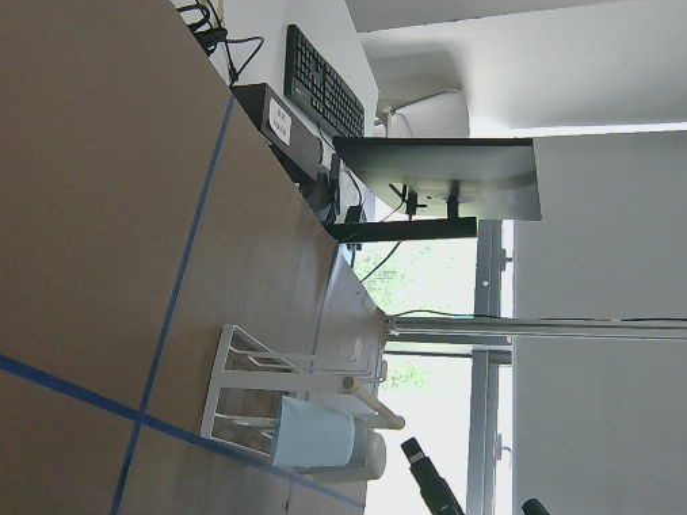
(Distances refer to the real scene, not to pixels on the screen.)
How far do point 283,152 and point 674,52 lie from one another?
1.852 m

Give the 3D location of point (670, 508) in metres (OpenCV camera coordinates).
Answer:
(1.092, 0.841, 2.120)

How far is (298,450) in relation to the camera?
2.201 feet

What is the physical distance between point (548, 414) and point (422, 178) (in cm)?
153.6

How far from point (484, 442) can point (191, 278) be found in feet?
7.093

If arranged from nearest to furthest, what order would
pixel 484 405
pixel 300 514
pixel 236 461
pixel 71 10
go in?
1. pixel 71 10
2. pixel 236 461
3. pixel 300 514
4. pixel 484 405

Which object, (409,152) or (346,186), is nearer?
(409,152)

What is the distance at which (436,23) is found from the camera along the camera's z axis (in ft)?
7.368

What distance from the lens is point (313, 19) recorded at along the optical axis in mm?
1305

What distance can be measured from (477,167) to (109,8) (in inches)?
25.27

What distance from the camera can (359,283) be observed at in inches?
48.99

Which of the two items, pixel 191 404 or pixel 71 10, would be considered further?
pixel 191 404

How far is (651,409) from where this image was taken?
223.1 cm

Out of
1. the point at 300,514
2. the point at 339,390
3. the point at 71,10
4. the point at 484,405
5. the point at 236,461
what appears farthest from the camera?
the point at 484,405

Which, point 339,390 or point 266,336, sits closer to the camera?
point 339,390

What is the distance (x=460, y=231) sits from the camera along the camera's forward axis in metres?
1.190

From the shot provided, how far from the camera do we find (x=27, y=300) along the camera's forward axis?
1.579 feet

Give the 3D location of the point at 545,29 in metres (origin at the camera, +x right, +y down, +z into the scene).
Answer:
(0.713, -0.807, 2.201)

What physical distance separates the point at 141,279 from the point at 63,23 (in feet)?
0.779

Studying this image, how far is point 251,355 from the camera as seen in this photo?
79.2cm

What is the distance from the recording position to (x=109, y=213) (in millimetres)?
566

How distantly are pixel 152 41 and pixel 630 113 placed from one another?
2.394 metres

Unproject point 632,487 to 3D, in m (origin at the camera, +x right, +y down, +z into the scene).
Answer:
(0.989, 0.787, 2.174)
